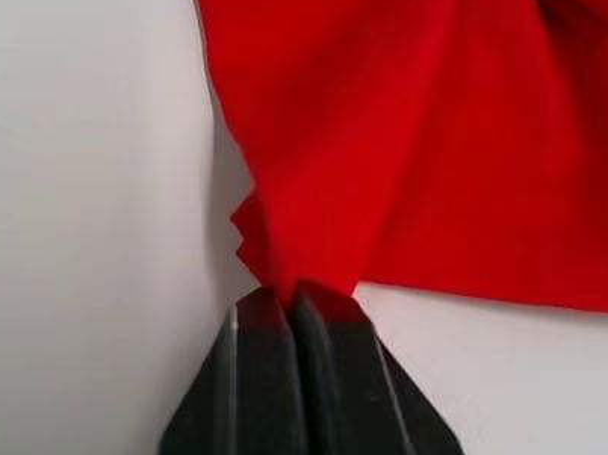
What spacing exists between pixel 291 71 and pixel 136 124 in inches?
1.39

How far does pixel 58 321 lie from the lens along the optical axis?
0.312ft

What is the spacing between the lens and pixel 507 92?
0.145m

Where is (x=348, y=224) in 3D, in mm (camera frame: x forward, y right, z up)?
(108, 8, 0)

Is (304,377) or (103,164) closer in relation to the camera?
(304,377)

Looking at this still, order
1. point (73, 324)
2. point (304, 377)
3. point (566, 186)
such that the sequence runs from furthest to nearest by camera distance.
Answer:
point (566, 186), point (73, 324), point (304, 377)

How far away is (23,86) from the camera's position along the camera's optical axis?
0.113m

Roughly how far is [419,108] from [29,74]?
0.260ft

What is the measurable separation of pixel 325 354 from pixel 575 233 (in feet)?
0.283

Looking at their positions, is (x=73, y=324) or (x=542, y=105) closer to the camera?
(x=73, y=324)

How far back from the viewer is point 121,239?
104mm

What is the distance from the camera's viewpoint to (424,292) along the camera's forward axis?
0.403 ft

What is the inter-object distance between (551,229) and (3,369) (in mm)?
112

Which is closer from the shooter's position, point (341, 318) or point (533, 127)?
point (341, 318)

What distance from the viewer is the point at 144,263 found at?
10.3cm

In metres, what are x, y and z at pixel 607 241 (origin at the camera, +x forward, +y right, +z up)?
(0.133, 0.065, -0.003)

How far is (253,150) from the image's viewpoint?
0.375 feet

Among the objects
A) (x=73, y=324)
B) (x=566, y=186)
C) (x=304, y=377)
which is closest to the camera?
(x=304, y=377)

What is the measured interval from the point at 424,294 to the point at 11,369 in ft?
0.259

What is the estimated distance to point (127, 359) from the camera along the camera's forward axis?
0.095 meters

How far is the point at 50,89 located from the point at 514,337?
106 millimetres

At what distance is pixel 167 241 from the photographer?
0.349ft

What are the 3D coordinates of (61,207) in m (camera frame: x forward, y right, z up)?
(0.104, -0.044, 0.004)
